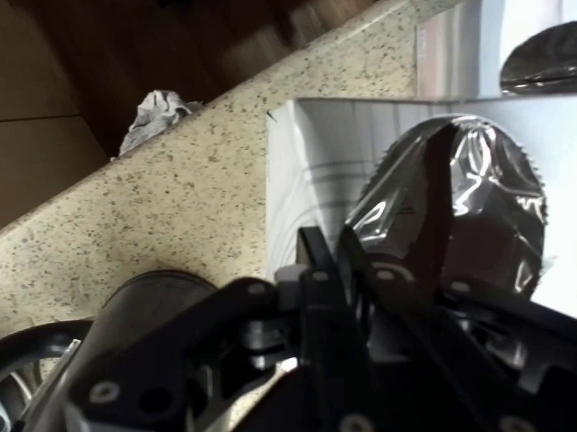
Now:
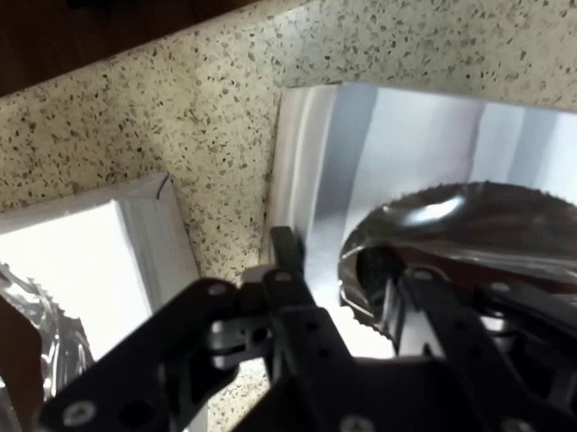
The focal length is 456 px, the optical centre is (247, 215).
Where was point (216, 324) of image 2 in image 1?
on the gripper
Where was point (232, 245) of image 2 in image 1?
hidden
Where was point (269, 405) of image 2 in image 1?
on the gripper
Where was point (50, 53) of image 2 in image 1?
[146, 52]
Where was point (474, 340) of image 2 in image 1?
on the gripper
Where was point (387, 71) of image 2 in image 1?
hidden
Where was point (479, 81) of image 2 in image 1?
hidden
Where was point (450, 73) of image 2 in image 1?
hidden
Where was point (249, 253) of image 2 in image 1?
hidden
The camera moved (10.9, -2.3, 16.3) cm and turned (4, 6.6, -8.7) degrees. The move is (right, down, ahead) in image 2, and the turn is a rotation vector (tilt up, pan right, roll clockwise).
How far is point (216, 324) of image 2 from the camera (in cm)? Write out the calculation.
In image 1: it moves with the camera, so can't triangulate
Depth ≈ 11.2 cm
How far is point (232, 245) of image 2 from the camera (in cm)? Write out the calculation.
In image 1: hidden, so can't triangulate
Depth ≈ 29.3 cm
